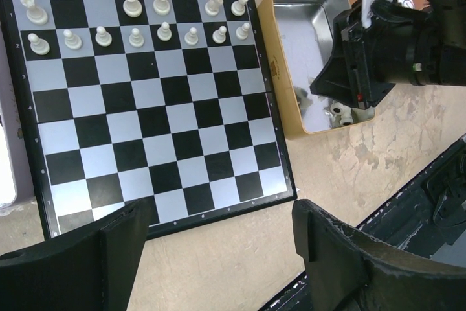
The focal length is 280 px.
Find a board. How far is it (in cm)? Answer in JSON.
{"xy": [151, 120], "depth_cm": 30.9}
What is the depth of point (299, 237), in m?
0.14
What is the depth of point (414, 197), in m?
0.43
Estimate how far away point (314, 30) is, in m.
0.40
